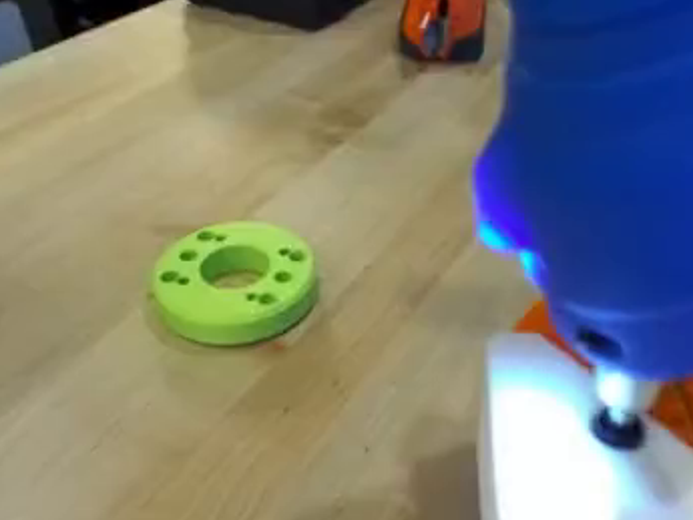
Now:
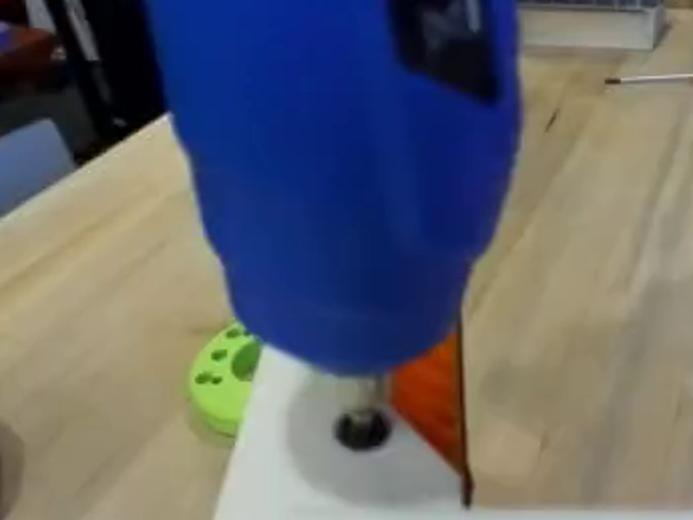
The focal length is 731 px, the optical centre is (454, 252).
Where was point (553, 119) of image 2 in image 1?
hidden
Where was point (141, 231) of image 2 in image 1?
[112, 121]
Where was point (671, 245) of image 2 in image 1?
hidden
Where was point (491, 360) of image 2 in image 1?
[473, 302]
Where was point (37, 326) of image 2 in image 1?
out of view
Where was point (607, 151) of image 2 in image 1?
hidden
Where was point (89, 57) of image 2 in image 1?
out of view
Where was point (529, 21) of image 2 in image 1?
out of view
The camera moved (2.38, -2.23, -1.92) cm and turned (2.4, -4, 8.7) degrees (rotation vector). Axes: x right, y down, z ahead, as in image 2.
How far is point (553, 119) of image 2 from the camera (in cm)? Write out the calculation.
Match in image 1: hidden, so can't triangulate
Depth by eye ≈ 70.1 cm
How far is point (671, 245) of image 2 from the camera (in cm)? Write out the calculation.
Match in image 1: hidden, so can't triangulate
Depth by eye ≈ 51.7 cm
